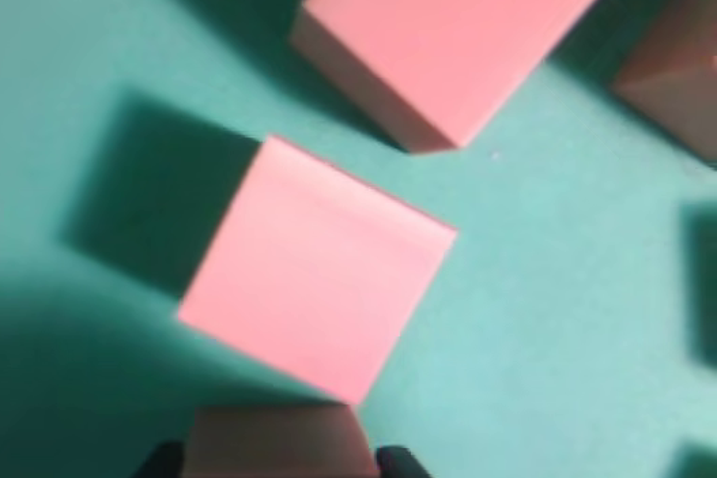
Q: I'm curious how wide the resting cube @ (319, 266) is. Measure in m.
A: around 0.030 meters
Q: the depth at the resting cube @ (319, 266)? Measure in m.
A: around 0.095 meters
